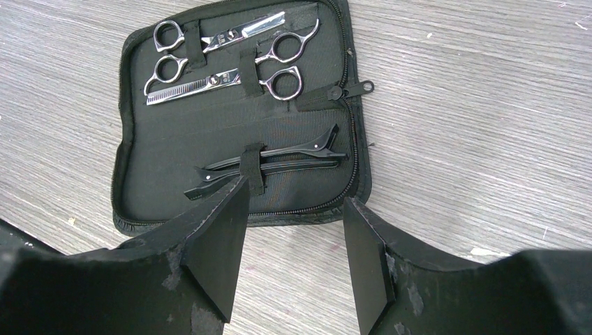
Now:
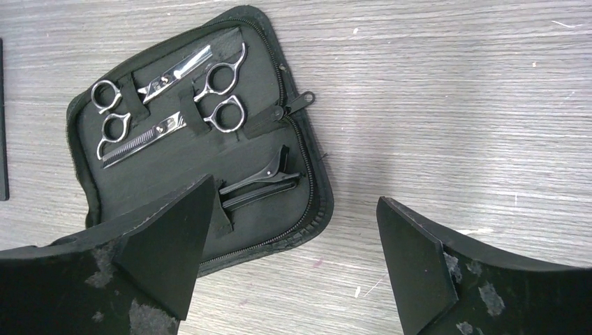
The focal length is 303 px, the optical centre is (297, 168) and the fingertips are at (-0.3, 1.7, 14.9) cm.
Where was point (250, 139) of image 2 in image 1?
[300, 112]
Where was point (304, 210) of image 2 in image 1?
[340, 191]
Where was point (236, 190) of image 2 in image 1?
[277, 155]
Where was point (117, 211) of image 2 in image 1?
[149, 150]
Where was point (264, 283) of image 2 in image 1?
[276, 253]
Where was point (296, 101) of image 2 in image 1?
[354, 87]
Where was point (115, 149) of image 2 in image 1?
[163, 89]
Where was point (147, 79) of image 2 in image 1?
[213, 30]
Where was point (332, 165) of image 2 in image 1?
[373, 157]
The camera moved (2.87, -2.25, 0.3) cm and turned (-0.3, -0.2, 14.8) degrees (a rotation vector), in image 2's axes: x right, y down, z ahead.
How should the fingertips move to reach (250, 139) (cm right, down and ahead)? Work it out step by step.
In image 1: (300, 112)
Lens distortion: small
With the camera's turn undone = (300, 112) rotated by (0.3, 0.2, -14.8) degrees = (286, 111)
Shift in x = 286 − 250 = 36 px
Pixels from centre = 286 − 297 = -11 px
Depth = (focal length × move right − pixels from centre × move ahead) ÷ shift = (303 × 2.87 − (-11) × 0.3) ÷ 36 = (869.61 − (-3.3)) ÷ 36 = 872.91 ÷ 36 = 24.2 cm
Right of the camera = (x − centre x) × depth ÷ focal length = (250 − 297) × 24.2 ÷ 303 = -3.8 cm
Down from the camera = (y − centre y) × depth ÷ focal length = (139 − 168) × 24.2 ÷ 303 = -2.3 cm
Offset = (right, down, depth) − fingertips = (-3.8, -2.3, 24.2) − (-0.3, 1.7, 14.9) = (-3.5, -4.0, 9.3) cm
Between the fingers? no
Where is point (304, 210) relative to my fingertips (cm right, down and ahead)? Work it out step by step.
In image 1: (340, 191)
Lens distortion: small
With the camera's turn undone = (340, 191) rotated by (0.3, 0.2, -14.8) degrees = (345, 178)
Shift in x = 345 − 304 = 41 px
Pixels from centre = 345 − 297 = 48 px
Depth = (focal length × move right − pixels from centre × move ahead) ÷ shift = (303 × 2.87 − 48 × 0.3) ÷ 41 = (869.61 − 14.4) ÷ 41 = 855.21 ÷ 41 = 20.9 cm
Right of the camera = (x − centre x) × depth ÷ focal length = (304 − 297) × 20.9 ÷ 303 = 0.5 cm
Down from the camera = (y − centre y) × depth ÷ focal length = (210 − 168) × 20.9 ÷ 303 = 2.9 cm
Offset = (right, down, depth) − fingertips = (0.5, 2.9, 20.9) − (-0.3, 1.7, 14.9) = (0.8, 1.2, 6.0) cm
Between the fingers? no
